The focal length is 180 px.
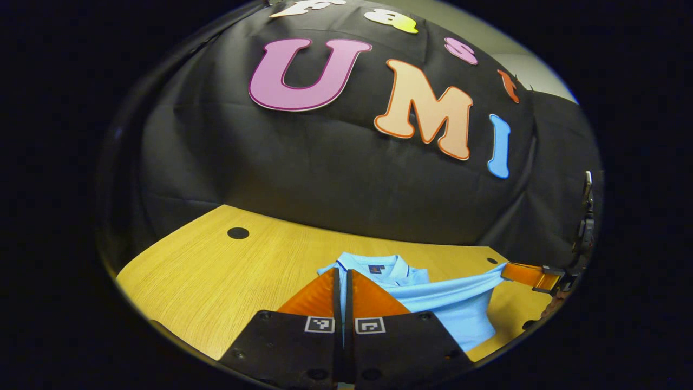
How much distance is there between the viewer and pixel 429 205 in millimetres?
472

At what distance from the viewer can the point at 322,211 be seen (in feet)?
1.54

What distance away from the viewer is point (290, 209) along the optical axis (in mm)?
463

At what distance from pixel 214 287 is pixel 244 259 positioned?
0.09 meters

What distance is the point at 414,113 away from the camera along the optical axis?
0.38m

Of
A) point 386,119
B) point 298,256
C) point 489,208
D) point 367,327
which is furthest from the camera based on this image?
point 489,208

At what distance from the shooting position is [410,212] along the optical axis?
47.7cm

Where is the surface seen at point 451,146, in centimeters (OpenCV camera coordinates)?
(30.2, -17.5, 41.3)

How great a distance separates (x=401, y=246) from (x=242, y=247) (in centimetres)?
41.9

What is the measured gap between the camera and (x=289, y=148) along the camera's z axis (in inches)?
15.94

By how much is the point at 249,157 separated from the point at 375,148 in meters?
0.34

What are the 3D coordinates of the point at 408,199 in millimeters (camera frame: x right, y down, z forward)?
(173, -3, 463)

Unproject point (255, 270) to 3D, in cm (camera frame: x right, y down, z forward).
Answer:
(-14.9, 13.2, 23.4)

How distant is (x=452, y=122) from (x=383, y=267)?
48.1 cm

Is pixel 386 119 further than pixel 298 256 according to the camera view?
Yes

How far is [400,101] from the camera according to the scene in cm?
37.1

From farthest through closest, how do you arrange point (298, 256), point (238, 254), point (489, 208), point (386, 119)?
point (489, 208)
point (386, 119)
point (298, 256)
point (238, 254)

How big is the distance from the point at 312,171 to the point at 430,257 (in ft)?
1.38

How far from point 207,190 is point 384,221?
548 millimetres

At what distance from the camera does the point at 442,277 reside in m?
0.33

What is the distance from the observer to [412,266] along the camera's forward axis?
37.2 cm

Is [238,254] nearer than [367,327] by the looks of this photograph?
No

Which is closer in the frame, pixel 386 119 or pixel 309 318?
pixel 309 318
